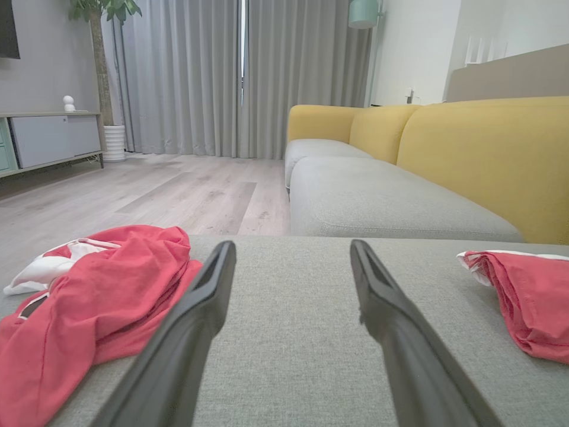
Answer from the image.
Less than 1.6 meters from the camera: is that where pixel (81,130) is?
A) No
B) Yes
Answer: A
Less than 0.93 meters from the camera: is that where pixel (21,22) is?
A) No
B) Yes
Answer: A
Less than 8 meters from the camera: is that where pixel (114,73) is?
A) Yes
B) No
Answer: A
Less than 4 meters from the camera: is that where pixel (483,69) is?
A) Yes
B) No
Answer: A
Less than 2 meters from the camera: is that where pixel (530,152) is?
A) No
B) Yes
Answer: B
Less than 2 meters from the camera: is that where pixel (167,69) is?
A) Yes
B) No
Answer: B
